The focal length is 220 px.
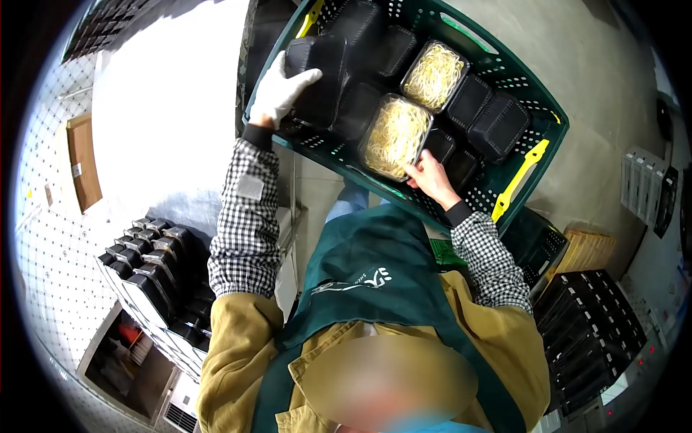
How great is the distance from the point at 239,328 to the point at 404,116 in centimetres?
47.6

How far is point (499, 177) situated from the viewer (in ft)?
1.690

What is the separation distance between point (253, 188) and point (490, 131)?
1.615 ft

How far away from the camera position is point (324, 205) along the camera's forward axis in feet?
5.499

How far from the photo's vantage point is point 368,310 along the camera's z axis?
0.255 meters

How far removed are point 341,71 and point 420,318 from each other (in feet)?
1.266

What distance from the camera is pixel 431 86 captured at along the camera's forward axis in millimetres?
450

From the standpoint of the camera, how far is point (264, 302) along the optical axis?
0.839 ft

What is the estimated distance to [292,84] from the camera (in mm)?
271

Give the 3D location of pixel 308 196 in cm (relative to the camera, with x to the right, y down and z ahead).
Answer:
(-33.4, -15.4, 147.8)

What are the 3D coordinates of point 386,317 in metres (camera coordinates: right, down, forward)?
(0.034, 0.114, 0.241)

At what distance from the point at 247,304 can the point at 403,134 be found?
42.8cm

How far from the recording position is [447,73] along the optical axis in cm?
42.6

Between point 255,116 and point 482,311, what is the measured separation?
40.0cm

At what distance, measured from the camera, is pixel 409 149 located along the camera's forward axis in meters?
0.467

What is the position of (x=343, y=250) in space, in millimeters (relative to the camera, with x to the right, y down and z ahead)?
(-35, 73, 527)

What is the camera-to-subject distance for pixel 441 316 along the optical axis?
0.803 feet
